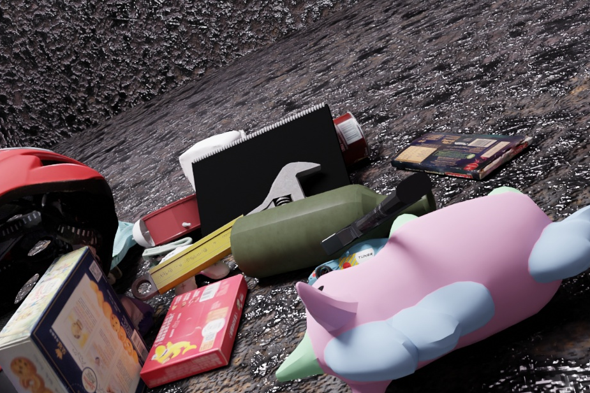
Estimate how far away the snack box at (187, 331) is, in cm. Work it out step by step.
Opposite edges: (241, 274), (147, 386)
Physical size ≈ 14.9 cm
Apparent size = √((241 − 147)² + (386 − 274)²) = 146 px
Focal length ≈ 590 px
Depth = focal length × physical size ÷ apparent size = 590 × 14.9 ÷ 146 = 60.2 cm
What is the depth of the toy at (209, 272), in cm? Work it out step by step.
Opposite edges: (175, 289), (229, 267)
Physical size ≈ 7.3 cm
Apparent size = √((229 − 175)² + (289 − 267)²) = 58 px
Depth = focal length × physical size ÷ apparent size = 590 × 7.3 ÷ 58 = 74.3 cm
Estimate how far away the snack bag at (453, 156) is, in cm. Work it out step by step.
Opposite edges: (391, 164), (531, 138)
Physical size ≈ 16.4 cm
Apparent size = √((531 − 391)² + (164 − 138)²) = 142 px
Depth = focal length × physical size ÷ apparent size = 590 × 16.4 ÷ 142 = 68.1 cm
